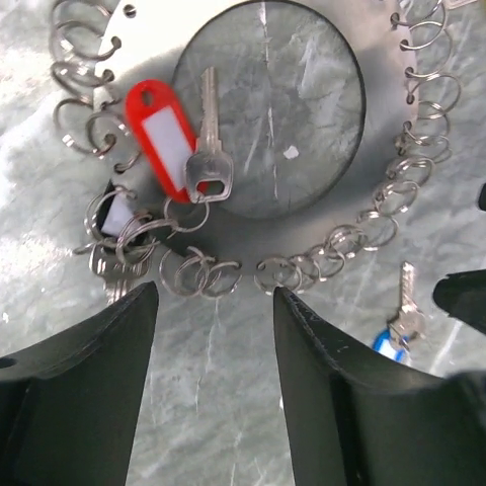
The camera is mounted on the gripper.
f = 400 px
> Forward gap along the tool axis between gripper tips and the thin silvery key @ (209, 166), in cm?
~4.9 cm
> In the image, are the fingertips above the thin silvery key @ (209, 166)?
nope
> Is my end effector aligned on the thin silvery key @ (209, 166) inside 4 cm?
yep
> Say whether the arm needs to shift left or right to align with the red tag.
left
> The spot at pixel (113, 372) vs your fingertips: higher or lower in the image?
lower
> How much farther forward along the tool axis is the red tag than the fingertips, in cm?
~4.7 cm
